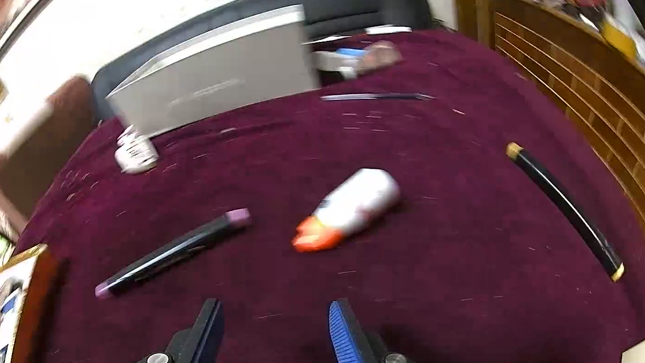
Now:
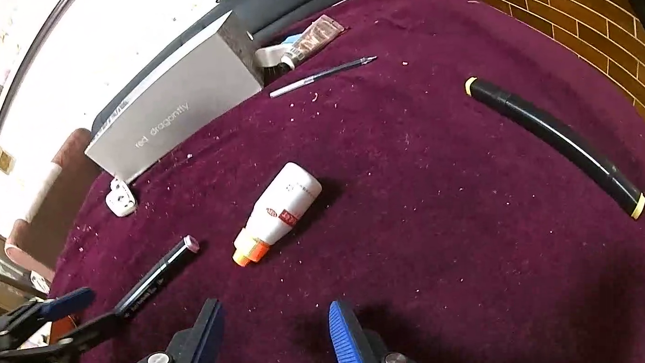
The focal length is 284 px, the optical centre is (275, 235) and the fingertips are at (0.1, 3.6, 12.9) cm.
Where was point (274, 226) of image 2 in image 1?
[351, 220]
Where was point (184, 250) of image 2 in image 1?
[228, 223]
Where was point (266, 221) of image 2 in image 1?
[343, 213]
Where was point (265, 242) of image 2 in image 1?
[339, 232]
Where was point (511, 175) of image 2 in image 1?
[534, 228]
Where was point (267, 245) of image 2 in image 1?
[340, 236]
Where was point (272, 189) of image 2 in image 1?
[350, 185]
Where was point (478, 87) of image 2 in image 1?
[522, 155]
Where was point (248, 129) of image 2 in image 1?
[302, 123]
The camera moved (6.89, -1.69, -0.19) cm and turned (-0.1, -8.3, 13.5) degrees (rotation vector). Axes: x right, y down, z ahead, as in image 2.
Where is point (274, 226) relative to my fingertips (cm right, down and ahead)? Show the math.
In image 1: (351, 220)
Lens distortion: small
With the camera's turn undone = (351, 220) rotated by (0.1, 8.3, -13.5) degrees = (391, 196)
Shift in x = 391 − 274 = 117 px
Pixels from centre = 391 − 275 = 116 px
Depth = (focal length × move right − pixels from centre × move ahead) / shift = (284 × 6.89 − 116 × (-0.19)) / 117 = (1956.76 − (-22.04)) / 117 = 1978.8 / 117 = 16.9 cm
Right of the camera = (x − centre x) × depth / focal length = (274 − 275) × 16.9 / 284 = -0.1 cm
Down from the camera = (y − centre y) × depth / focal length = (226 − 235) × 16.9 / 284 = -0.5 cm
Offset = (right, down, depth) − fingertips = (-0.1, -0.5, 16.9) − (0.1, 3.6, 12.9) = (-0.2, -4.1, 4.0) cm
Between the fingers? no
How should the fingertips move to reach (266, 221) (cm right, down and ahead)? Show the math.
In image 1: (343, 213)
Lens distortion: small
With the camera's turn undone = (343, 213) rotated by (0.1, 8.3, -13.5) degrees = (380, 191)
Shift in x = 380 − 266 = 114 px
Pixels from centre = 380 − 275 = 105 px
Depth = (focal length × move right − pixels from centre × move ahead) / shift = (284 × 6.89 − 105 × (-0.19)) / 114 = (1956.76 − (-19.95)) / 114 = 1976.71 / 114 = 17.3 cm
Right of the camera = (x − centre x) × depth / focal length = (266 − 275) × 17.3 / 284 = -0.5 cm
Down from the camera = (y − centre y) × depth / focal length = (221 − 235) × 17.3 / 284 = -0.9 cm
Offset = (right, down, depth) − fingertips = (-0.5, -0.9, 17.3) − (0.1, 3.6, 12.9) = (-0.6, -4.5, 4.4) cm
Between the fingers? no
